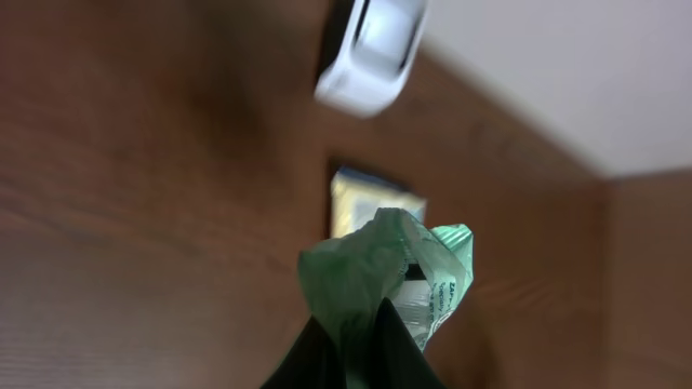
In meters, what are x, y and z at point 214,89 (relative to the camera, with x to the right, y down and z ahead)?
(-0.134, -0.106, 0.347)

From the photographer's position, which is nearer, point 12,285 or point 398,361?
point 398,361

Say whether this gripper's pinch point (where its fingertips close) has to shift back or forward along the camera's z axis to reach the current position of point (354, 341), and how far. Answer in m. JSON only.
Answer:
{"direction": "back", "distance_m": 0.017}

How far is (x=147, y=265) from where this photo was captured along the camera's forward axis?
11.82 inches

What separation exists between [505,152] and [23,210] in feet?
2.18

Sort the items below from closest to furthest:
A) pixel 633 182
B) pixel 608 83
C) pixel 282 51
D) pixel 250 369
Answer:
pixel 250 369 < pixel 282 51 < pixel 608 83 < pixel 633 182

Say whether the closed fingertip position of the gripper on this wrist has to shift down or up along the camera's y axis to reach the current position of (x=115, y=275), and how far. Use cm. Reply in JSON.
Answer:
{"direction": "down", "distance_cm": 3.2}

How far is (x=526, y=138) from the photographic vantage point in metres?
0.69

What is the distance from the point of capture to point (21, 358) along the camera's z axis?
0.25 metres

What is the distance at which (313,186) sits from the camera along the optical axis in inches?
15.85

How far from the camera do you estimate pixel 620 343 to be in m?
0.80

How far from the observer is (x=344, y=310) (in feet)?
0.26

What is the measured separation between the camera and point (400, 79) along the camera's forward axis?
0.40 m

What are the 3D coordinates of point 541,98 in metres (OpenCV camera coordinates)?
(0.328, -0.165, 0.595)

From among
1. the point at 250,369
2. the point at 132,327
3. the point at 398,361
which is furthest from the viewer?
the point at 250,369

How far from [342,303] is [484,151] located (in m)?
0.59

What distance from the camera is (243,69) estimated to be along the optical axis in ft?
1.20

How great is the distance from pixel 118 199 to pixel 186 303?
10.7 cm

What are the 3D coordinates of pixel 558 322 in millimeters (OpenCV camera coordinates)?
(425, 258, 706)

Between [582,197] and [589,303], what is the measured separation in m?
0.25

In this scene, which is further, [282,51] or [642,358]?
[642,358]

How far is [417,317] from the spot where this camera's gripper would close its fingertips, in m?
0.02

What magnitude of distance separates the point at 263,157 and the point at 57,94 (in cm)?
17.4

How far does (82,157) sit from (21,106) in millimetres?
52

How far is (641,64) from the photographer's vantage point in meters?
0.48

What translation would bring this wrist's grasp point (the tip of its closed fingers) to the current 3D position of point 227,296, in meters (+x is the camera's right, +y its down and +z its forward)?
(-0.116, 0.063, 0.241)

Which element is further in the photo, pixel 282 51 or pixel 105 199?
pixel 282 51
